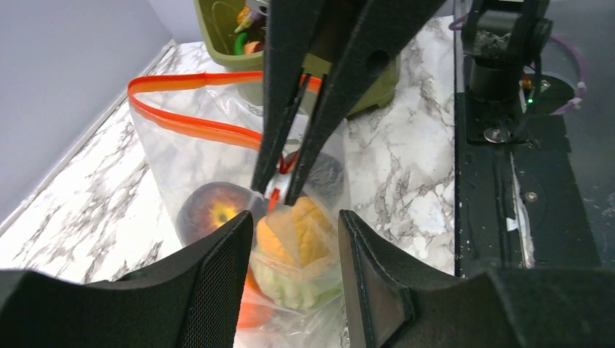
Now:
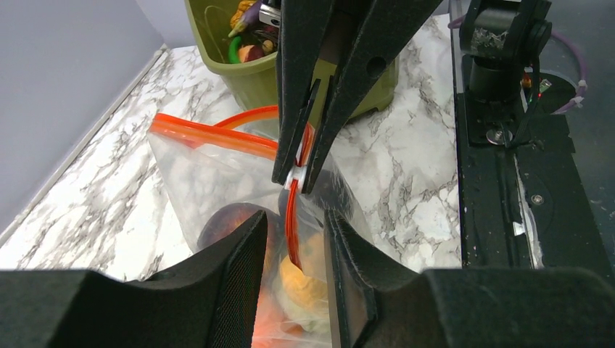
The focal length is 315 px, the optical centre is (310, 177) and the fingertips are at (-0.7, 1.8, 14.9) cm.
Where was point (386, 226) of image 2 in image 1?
[381, 219]
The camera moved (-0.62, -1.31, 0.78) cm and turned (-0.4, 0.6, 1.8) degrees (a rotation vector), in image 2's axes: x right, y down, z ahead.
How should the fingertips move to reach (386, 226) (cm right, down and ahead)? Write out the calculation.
Match in image 1: (381, 219)
Lens distortion: small
Corrected for the turn = (381, 219) rotated by (0.4, -0.6, -1.8) degrees = (379, 214)
Shift in y = 214 − 226 = -12 px
Pixels from centre = 214 − 177 = 37 px
Depth = (focal length × move down − pixels from centre × move ahead) ÷ shift = (315 × (-1.31) − 37 × 0.78) ÷ (-12) = (-412.65 − 28.86) ÷ (-12) = -441.51 ÷ (-12) = 36.8 cm
Right of the camera = (x − centre x) × depth ÷ focal length = (386 − 310) × 36.8 ÷ 315 = 8.9 cm
Down from the camera = (y − centre y) × depth ÷ focal length = (226 − 177) × 36.8 ÷ 315 = 5.7 cm
From the fingertips = (right, down, depth) − fingertips = (8.9, 5.7, 36.8) − (-0.7, 1.8, 14.9) = (9.6, 3.9, 21.9) cm
Between the fingers? no
